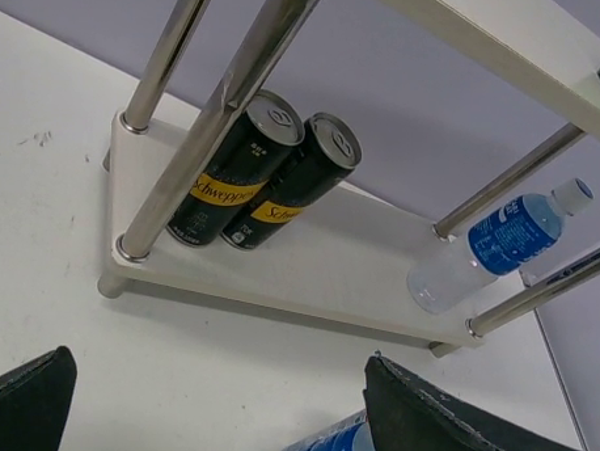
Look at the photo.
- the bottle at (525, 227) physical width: 6.5 centimetres
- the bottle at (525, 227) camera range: 51.7 centimetres
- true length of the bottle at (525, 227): 21.5 centimetres
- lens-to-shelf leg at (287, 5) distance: 27.9 centimetres
